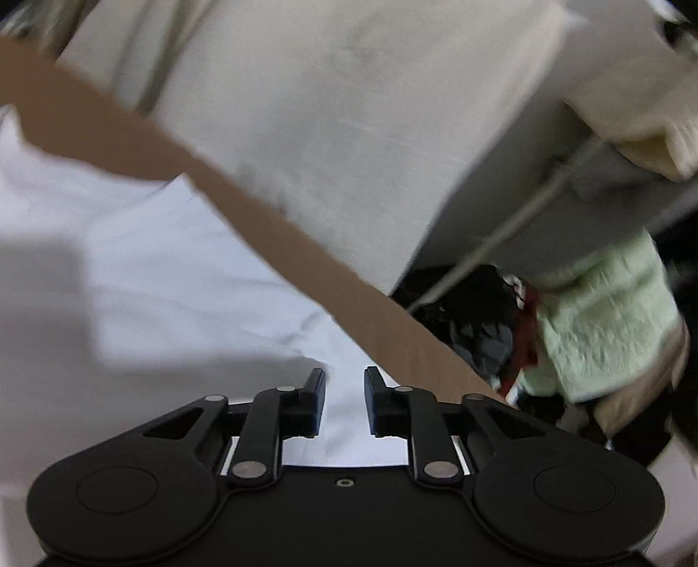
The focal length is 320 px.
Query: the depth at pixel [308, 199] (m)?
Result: 0.422 metres.
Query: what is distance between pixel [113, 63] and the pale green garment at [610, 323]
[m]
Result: 1.163 metres.
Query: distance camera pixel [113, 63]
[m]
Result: 0.360 metres.
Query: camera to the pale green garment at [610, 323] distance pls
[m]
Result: 0.573 metres.
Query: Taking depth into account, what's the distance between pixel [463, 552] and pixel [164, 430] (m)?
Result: 0.073 metres.
